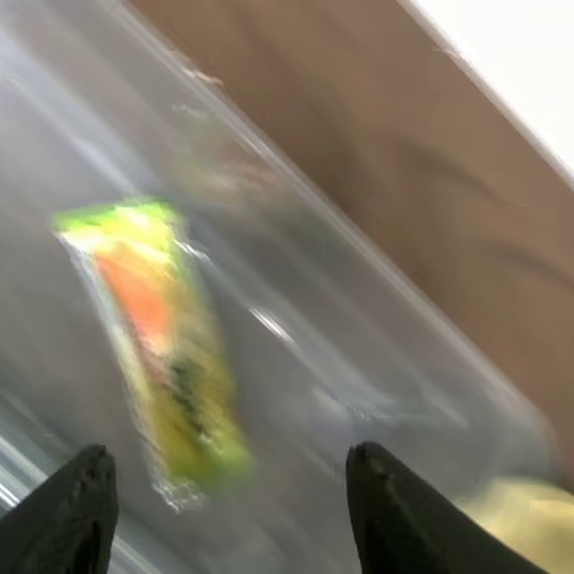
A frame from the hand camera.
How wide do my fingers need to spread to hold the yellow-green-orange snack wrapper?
2.0 inches
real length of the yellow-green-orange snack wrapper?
5.8 inches
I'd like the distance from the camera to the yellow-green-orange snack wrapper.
9.7 inches
